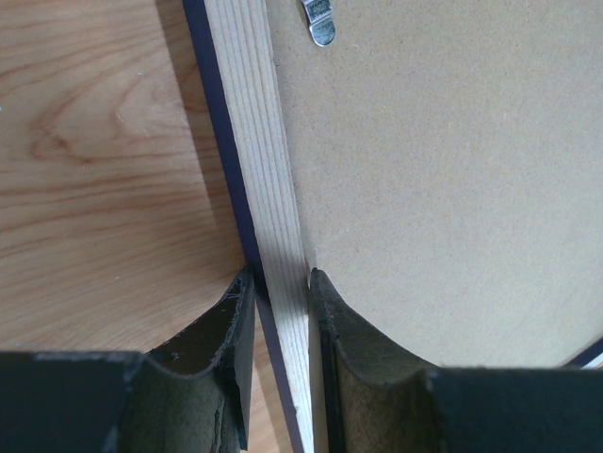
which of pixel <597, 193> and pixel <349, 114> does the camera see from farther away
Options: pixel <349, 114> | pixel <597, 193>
pixel <597, 193>
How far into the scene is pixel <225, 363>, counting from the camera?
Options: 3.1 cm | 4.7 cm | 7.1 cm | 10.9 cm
7.1 cm
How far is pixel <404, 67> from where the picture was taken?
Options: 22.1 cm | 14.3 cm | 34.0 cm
14.3 cm
